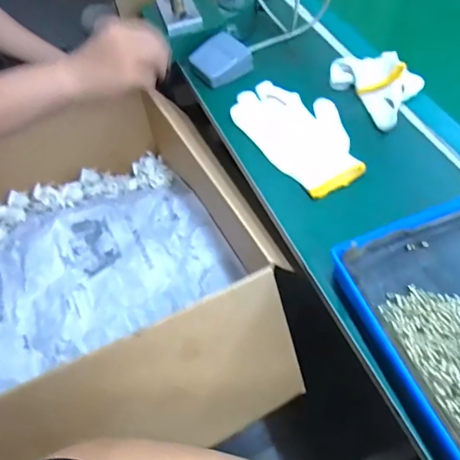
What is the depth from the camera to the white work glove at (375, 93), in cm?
62.5
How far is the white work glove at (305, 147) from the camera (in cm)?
60.1
